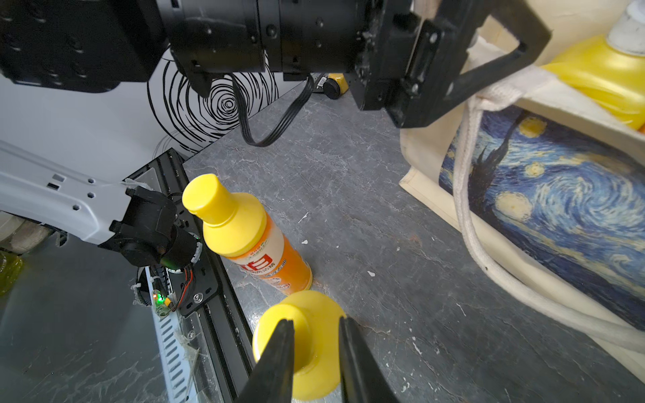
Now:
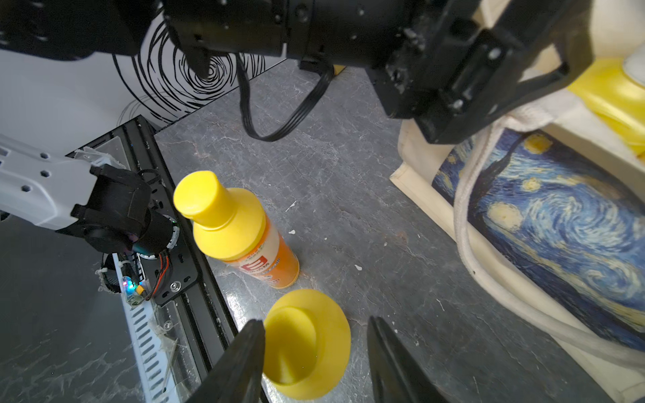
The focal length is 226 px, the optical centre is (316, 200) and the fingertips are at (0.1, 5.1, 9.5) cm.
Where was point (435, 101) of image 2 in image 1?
[399, 91]
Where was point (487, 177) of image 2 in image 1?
[489, 167]
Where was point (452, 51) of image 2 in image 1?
[402, 43]
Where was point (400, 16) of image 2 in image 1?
[357, 22]
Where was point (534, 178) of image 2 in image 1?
[536, 163]
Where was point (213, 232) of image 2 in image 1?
[217, 228]
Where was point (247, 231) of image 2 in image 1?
[248, 228]
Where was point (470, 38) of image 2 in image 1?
[416, 29]
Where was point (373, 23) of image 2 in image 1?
[333, 32]
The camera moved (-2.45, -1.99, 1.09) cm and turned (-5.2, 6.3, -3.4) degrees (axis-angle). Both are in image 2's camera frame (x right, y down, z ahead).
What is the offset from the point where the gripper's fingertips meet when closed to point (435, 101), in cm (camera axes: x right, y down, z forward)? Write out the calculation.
Match in image 1: (399, 91)
Lens distortion: small
Corrected for the turn = (399, 91) rotated by (5.2, -6.3, 3.4) degrees = (382, 74)
Disparity in x = 382 - 435 = -53 px
Pixels from centre = 382 - 316 = 66 px
Depth = (focal length · move right - pixels from centre · move ahead) / disparity = (226 · (-2.45) - 66 · 1.09) / (-53) = (-553.7 - 71.94) / (-53) = -625.64 / (-53) = 11.8 cm
Right of the camera ≈ 6.2 cm
Down from the camera ≈ -4.8 cm
Offset = (right, down, depth) - fingertips = (6.2, -4.8, 11.8) - (0.1, 5.1, 9.5) = (6.1, -9.9, 2.3) cm
Between the fingers? no
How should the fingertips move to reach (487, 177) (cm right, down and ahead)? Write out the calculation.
Match in image 1: (489, 167)
Lens distortion: small
Corrected for the turn = (489, 167) rotated by (5.2, -6.3, 3.4) degrees = (457, 158)
Disparity in x = 457 - 487 = -30 px
Pixels from centre = 457 - 316 = 141 px
Depth = (focal length · move right - pixels from centre · move ahead) / disparity = (226 · (-2.45) - 141 · 1.09) / (-30) = (-553.7 - 153.69) / (-30) = -707.39 / (-30) = 23.6 cm
Right of the camera ≈ 18.0 cm
Down from the camera ≈ -2.3 cm
Offset = (right, down, depth) - fingertips = (18.0, -2.3, 23.6) - (0.1, 5.1, 9.5) = (17.9, -7.4, 14.1) cm
Between the fingers? no
